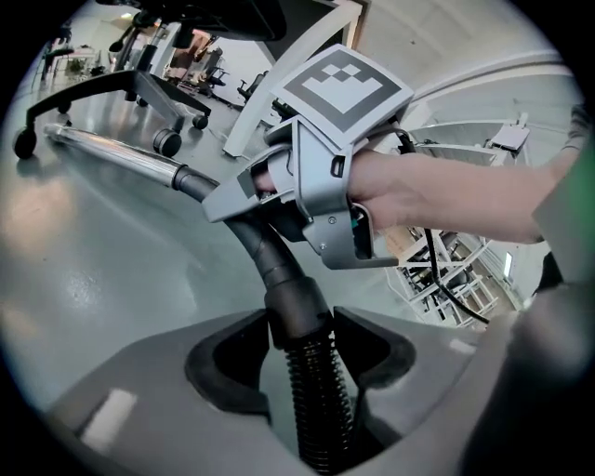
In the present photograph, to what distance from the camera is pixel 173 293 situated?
11.6 cm

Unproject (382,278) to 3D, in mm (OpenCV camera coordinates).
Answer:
(358, 170, 545)

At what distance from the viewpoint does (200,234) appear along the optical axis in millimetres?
186

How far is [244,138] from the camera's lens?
0.404 m

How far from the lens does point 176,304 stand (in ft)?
0.367

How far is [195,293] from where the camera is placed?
13.4 cm

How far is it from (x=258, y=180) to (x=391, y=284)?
2.303 feet

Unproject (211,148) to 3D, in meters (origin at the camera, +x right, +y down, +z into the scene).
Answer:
(-0.314, -0.325, 0.401)

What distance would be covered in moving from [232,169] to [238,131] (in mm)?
136

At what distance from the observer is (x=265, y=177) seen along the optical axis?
0.113 metres

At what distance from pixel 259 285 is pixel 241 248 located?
6.8cm

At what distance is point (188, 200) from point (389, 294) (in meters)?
0.693

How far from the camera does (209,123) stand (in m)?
0.562

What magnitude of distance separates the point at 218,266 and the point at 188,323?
82 millimetres

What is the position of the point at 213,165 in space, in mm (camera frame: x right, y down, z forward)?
(-250, -213, 343)

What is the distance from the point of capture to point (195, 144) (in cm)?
35.4

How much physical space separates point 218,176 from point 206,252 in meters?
0.267

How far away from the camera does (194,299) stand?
0.129 metres
